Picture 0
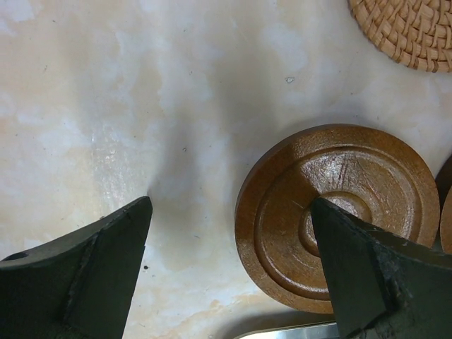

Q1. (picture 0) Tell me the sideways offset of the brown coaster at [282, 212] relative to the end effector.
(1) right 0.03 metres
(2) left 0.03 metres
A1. (1)

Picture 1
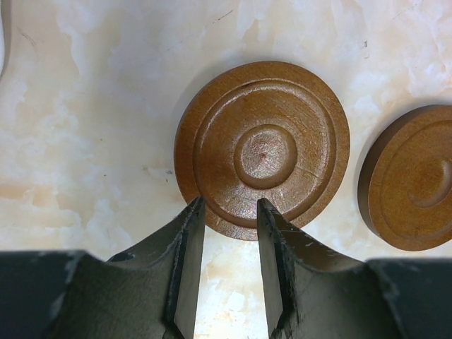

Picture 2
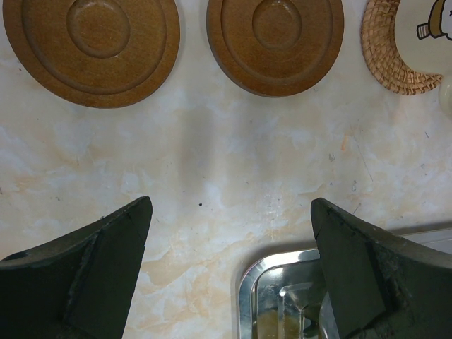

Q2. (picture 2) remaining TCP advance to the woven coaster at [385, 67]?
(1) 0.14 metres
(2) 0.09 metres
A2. (1)

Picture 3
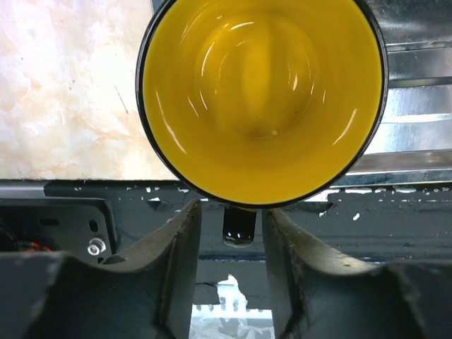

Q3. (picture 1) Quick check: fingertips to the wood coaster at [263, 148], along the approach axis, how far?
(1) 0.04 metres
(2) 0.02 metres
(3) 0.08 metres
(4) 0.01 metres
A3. (1)

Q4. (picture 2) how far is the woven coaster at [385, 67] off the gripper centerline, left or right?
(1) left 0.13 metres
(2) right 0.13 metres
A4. (2)

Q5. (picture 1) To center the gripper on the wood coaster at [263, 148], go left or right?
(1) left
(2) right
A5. (2)

